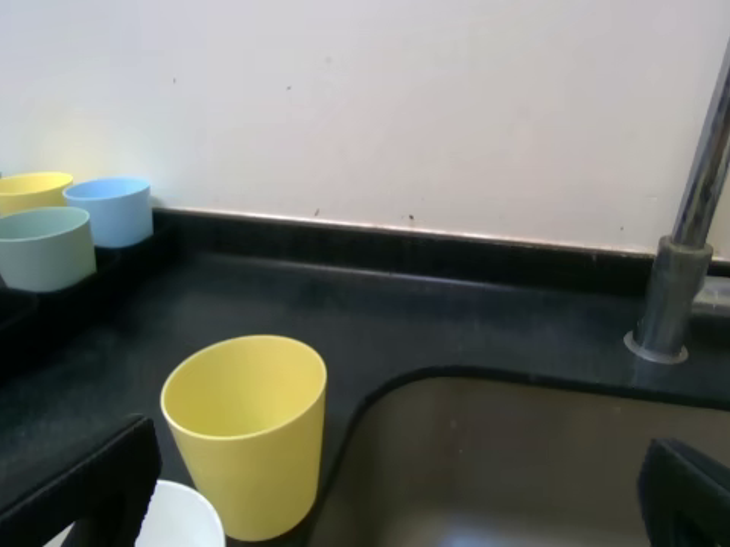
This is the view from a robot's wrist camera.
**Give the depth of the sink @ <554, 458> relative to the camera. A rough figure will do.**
36 centimetres, roughly.

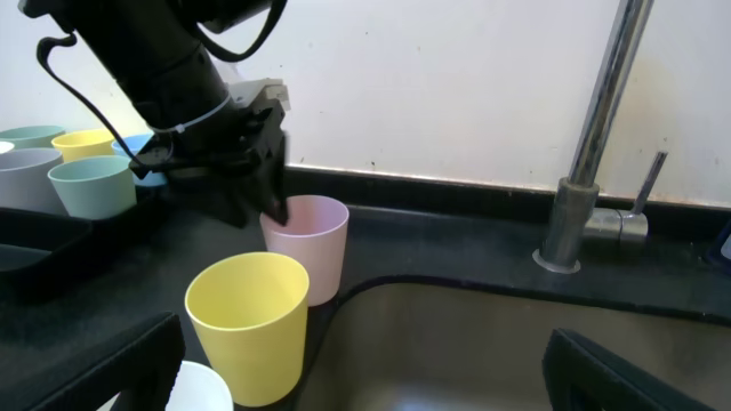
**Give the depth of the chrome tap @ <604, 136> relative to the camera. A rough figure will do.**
35 centimetres, roughly.

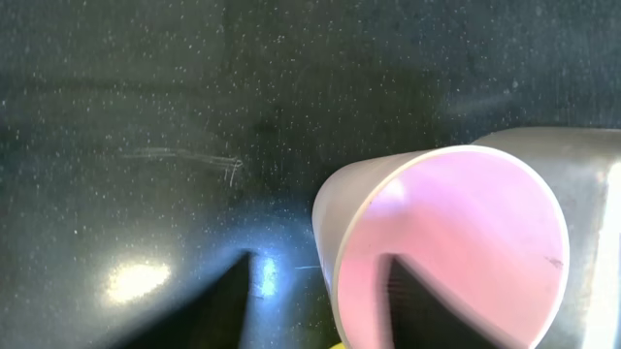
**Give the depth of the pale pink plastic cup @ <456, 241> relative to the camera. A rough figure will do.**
13 centimetres, roughly.

